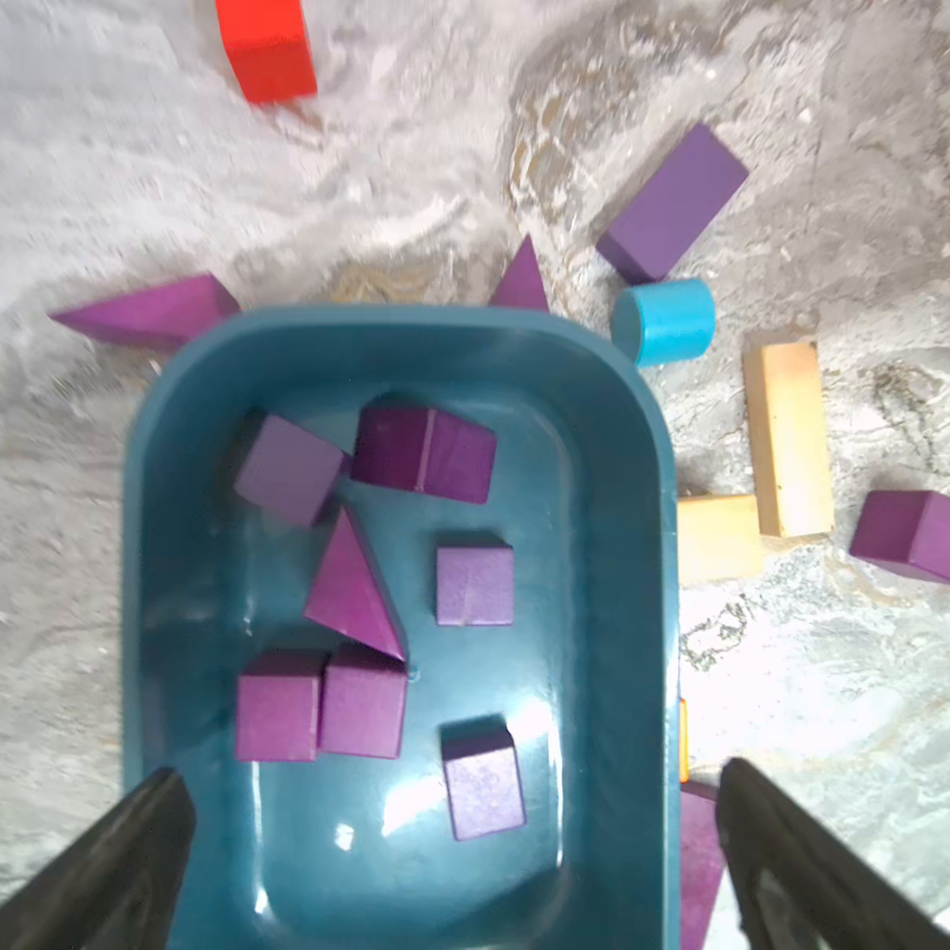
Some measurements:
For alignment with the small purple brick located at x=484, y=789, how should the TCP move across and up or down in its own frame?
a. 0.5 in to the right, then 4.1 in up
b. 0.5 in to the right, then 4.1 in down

b

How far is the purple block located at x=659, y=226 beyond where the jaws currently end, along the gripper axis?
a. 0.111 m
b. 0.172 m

b

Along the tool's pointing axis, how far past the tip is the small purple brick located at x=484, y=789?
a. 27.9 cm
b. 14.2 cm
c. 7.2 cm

c

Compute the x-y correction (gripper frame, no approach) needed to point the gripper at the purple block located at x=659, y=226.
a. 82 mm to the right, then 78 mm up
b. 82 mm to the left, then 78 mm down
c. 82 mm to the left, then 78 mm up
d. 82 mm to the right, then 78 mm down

a

